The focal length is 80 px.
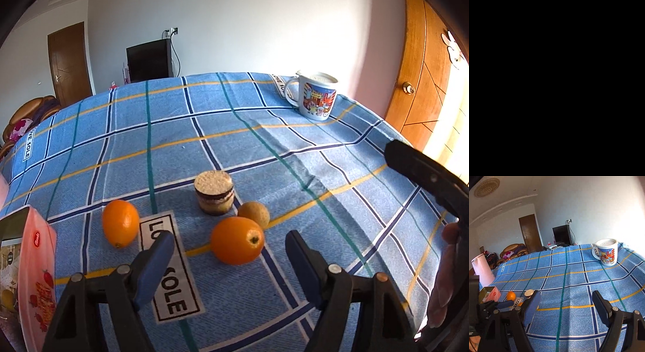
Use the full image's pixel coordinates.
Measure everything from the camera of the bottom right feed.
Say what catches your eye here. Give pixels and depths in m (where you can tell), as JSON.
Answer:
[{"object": "printed mug", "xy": [607, 252], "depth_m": 0.265}, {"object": "pink kettle", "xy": [482, 270]}, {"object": "tin", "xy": [489, 293]}]

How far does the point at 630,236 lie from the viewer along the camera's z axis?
63.1cm

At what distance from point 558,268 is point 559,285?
12.1cm

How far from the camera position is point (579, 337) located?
10.5 centimetres

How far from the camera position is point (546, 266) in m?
0.415

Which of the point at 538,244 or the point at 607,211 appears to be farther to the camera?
the point at 538,244

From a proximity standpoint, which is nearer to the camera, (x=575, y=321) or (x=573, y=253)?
(x=575, y=321)

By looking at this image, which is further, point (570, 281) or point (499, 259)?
point (499, 259)

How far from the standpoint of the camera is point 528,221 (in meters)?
3.836

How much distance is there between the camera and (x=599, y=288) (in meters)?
0.211

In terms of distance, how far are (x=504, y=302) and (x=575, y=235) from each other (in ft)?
5.587

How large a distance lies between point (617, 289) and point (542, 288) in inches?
9.53

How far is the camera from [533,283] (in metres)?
0.322

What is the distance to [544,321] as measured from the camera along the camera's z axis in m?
0.161

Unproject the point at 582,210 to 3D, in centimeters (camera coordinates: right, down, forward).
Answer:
(40.7, -92.7, 115.3)

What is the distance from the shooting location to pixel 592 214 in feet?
3.378

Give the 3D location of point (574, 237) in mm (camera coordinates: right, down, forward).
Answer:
(361, -573, 1692)

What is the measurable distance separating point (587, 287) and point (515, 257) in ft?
10.404
